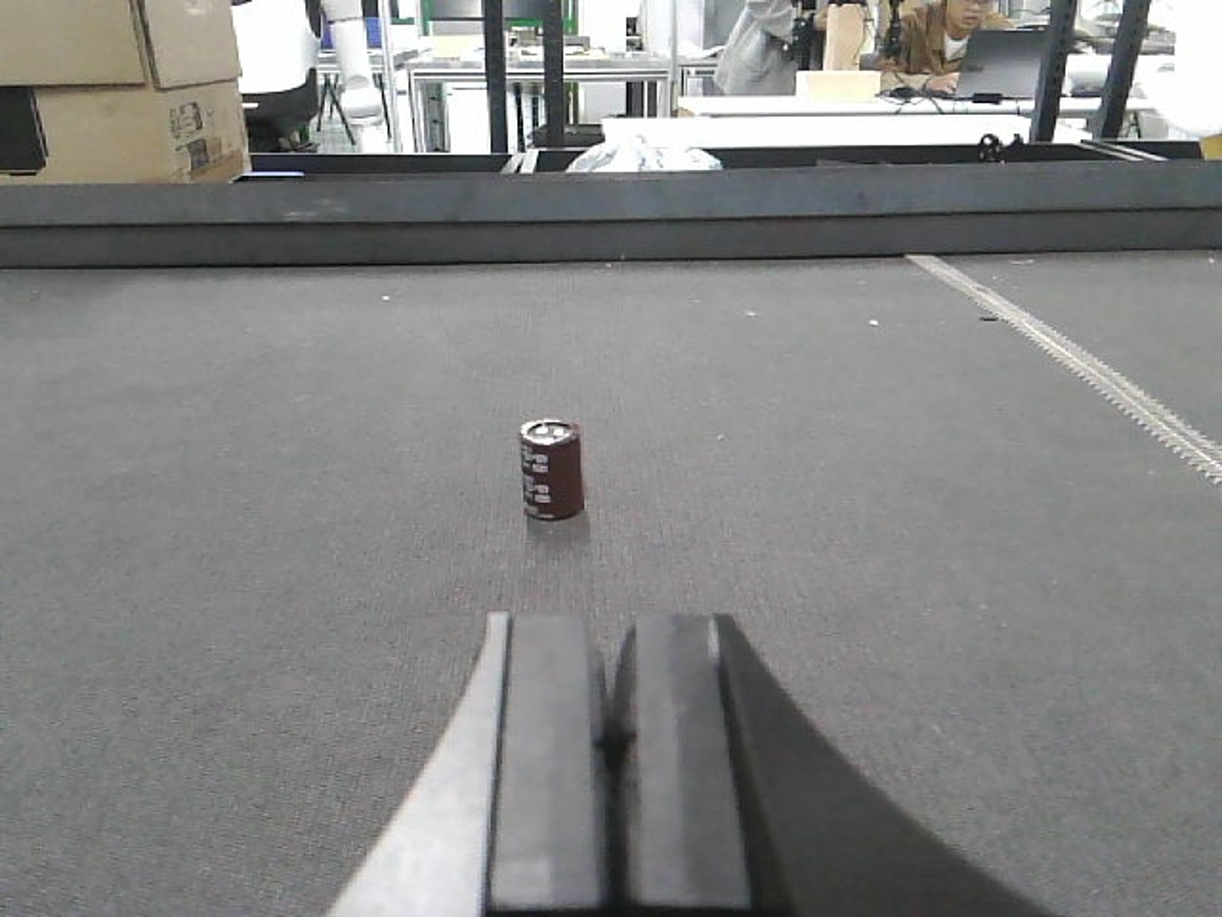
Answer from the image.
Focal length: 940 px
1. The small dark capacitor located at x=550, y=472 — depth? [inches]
17.3 in
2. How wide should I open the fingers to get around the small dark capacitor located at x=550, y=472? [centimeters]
2.8 cm
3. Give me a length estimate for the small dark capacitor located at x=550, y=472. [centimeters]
4.9 cm
